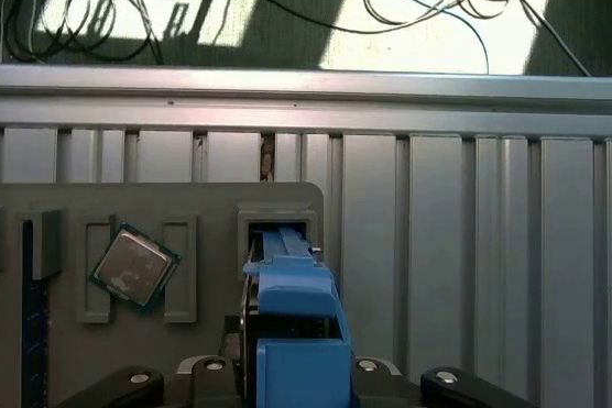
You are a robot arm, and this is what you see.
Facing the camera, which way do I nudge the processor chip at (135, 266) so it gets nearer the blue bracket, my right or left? left
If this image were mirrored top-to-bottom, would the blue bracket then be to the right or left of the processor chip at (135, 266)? right
